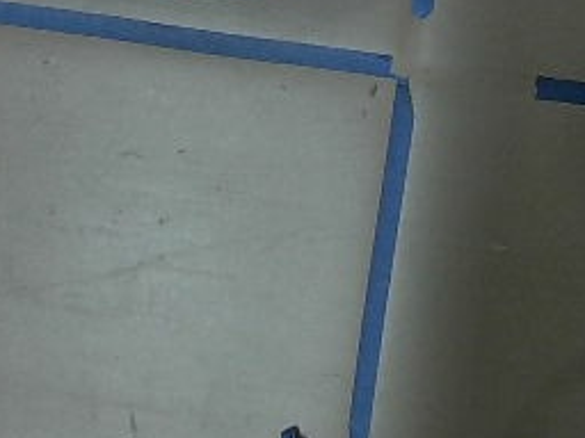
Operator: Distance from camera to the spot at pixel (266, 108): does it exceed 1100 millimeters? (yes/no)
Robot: No.
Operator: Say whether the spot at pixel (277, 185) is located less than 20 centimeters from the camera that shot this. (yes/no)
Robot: No.
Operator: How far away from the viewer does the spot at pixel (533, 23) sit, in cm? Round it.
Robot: 45
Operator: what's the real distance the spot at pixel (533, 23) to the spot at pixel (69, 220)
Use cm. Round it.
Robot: 23
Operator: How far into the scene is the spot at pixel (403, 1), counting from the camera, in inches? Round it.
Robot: 18
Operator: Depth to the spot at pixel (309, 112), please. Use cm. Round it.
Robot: 47
